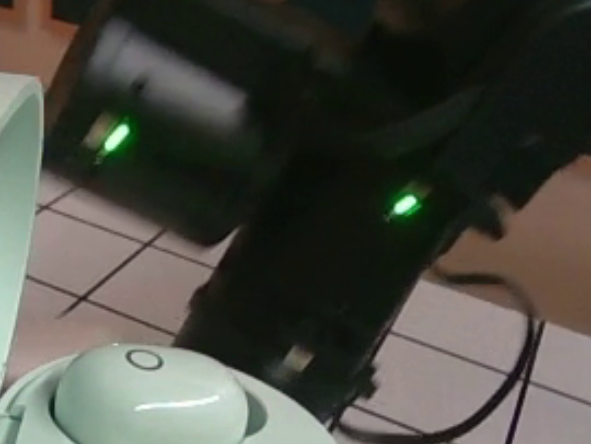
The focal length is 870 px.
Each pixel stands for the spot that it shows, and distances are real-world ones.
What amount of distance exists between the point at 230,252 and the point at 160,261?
1.359ft

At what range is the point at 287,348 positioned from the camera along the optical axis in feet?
0.847

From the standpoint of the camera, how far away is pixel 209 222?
24.2 cm

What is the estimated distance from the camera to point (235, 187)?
237 mm

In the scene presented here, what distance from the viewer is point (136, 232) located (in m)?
0.709

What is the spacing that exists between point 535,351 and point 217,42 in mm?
499

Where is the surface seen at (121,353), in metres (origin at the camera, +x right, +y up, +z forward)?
(-0.019, -0.014, 0.094)

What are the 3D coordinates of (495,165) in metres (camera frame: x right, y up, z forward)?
(0.050, 0.014, 0.235)

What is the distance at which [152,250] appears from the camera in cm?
69.1

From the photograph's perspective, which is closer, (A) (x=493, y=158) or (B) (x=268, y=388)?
(B) (x=268, y=388)

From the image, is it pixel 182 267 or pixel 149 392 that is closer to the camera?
pixel 149 392

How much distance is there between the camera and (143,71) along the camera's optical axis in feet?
0.731

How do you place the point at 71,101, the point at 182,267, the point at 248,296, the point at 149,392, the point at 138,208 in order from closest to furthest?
the point at 149,392, the point at 71,101, the point at 138,208, the point at 248,296, the point at 182,267

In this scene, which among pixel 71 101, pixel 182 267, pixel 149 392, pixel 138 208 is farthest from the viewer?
pixel 182 267

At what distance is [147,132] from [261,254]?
0.056 metres

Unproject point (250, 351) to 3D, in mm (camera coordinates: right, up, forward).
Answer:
(-13, -38, 258)

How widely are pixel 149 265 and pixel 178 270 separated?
0.89 inches

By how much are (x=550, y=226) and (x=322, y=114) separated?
55.1 cm

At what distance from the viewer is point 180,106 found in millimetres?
227

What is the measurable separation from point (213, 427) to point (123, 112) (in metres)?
0.146

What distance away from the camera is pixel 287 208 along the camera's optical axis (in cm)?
25.8

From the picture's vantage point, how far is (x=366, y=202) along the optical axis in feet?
0.822

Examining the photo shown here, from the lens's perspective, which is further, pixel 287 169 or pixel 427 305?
pixel 427 305
